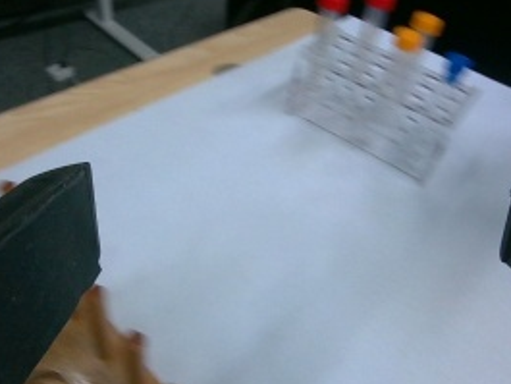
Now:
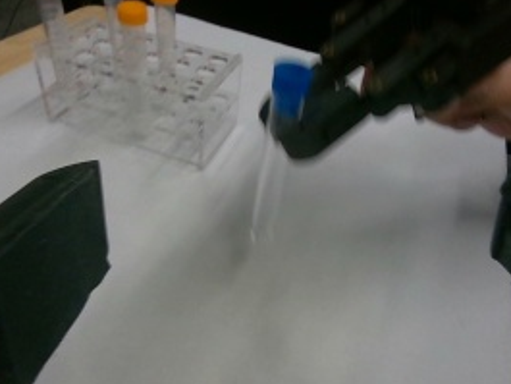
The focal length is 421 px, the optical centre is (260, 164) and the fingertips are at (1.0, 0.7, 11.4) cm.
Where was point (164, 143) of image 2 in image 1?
[393, 154]
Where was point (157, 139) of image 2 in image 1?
[386, 149]
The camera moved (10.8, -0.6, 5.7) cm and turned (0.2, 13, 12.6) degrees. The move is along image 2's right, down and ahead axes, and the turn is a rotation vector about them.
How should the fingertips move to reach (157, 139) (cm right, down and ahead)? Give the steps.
Same point in image 1: (386, 149)
Lens distortion: small
Corrected for the turn = (386, 149) rotated by (-0.2, -13, -12.6) degrees = (282, 135)
Parallax in x = 282 − 157 = 125 px
Pixels from centre = 282 − 260 = 22 px
Depth = (focal length × move right − pixels from centre × move ahead) ÷ parallax = (421 × 10.8 − 22 × 5.7) ÷ 125 = (4546.8 − 125.4) ÷ 125 = 4421.4 ÷ 125 = 35.4 cm
Right of the camera = (x − centre x) × depth ÷ focal length = (157 − 260) × 35.4 ÷ 421 = -8.7 cm
Down from the camera = (y − centre y) × depth ÷ focal length = (139 − 164) × 35.4 ÷ 421 = -2.1 cm
Offset = (right, down, depth) − fingertips = (-8.7, -2.1, 35.4) − (1.0, 0.7, 11.4) = (-9.7, -2.8, 24.0) cm
Is that point where the fingertips would close? no
